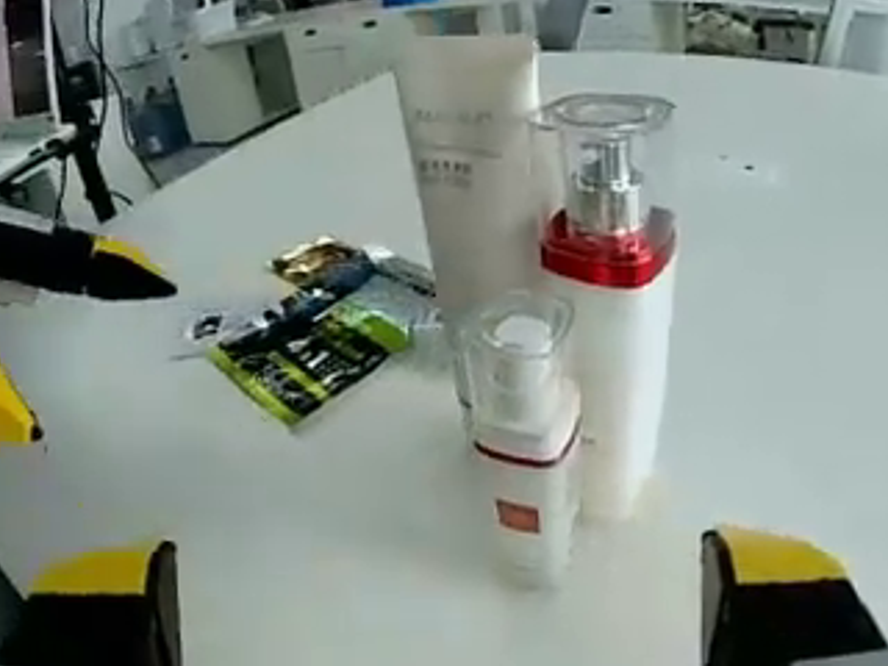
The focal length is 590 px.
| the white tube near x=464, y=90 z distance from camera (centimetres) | 18 |
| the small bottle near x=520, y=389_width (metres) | 0.03 |
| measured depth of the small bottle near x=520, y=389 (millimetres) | 152 |
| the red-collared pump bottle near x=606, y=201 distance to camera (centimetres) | 16 |
